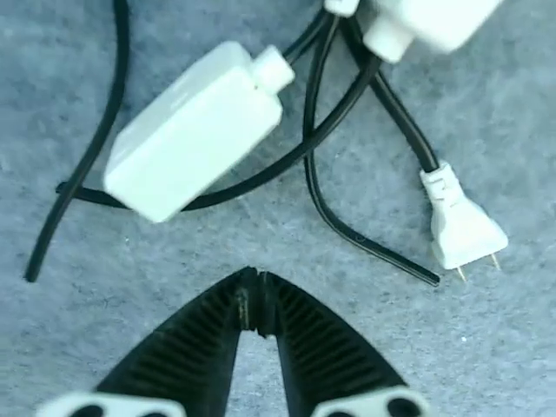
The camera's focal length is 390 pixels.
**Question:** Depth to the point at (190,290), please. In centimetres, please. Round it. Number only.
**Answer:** 20

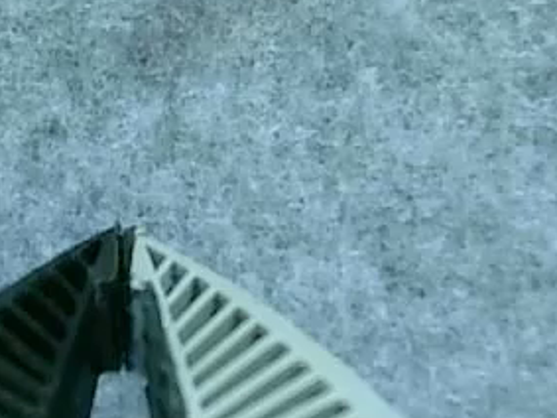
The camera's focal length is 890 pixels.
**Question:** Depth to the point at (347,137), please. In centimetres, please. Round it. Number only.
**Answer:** 13

